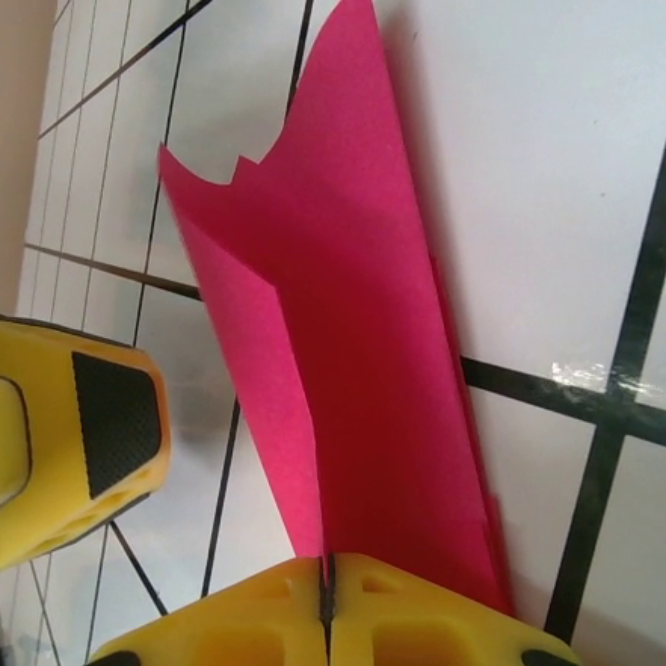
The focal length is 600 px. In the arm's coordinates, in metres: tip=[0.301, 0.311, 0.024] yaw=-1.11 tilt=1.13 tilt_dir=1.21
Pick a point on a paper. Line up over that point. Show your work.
Paper: pixel (348, 348)
Spot straight below the gripper: (399, 583)
Offset right in the picture ≈ -0.001 m
Offset up in the picture ≈ 0.040 m
Picture right, in the arm's axes = (cos(yaw), sin(yaw)) = (cos(-1.11), sin(-1.11)) = (0.445, -0.896)
Picture up, in the arm's axes = (-sin(yaw), cos(yaw)) = (0.896, 0.445)
Move = offset right × picture right + offset up × picture up = -0.001 × (0.445, -0.896) + 0.040 × (0.896, 0.445) = (0.035, 0.019) m
New position = tip + move = (0.301, 0.311) + (0.035, 0.019) = (0.336, 0.330) m
Distance to move = √(0.035² + 0.019²) = 0.040 m
Lined up before the move (within 0.02 m)? 0.040 ≥ 0.02, so no
